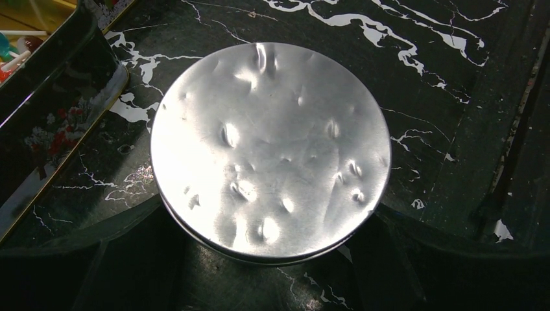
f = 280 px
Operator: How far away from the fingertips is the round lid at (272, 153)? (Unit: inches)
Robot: 2.4 inches.
